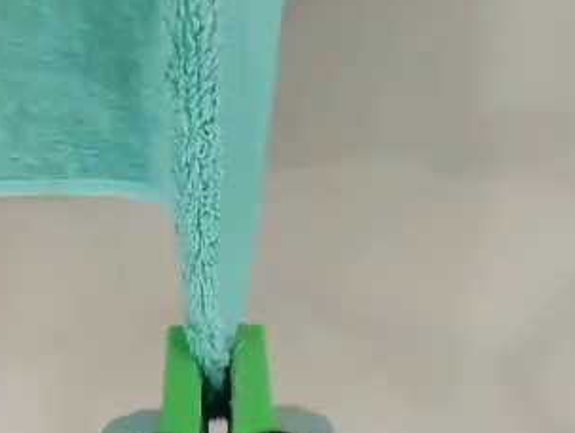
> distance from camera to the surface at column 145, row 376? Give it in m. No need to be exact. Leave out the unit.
0.32
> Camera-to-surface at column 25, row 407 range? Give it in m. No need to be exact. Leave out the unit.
0.31
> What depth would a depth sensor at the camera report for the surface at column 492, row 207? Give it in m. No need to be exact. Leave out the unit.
0.32
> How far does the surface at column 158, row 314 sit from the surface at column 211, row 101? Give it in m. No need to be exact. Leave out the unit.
0.20
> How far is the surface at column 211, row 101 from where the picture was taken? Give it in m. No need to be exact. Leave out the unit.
0.13
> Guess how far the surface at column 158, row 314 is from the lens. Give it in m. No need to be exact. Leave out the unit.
0.31
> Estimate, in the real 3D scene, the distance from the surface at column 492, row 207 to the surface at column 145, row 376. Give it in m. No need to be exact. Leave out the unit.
0.18
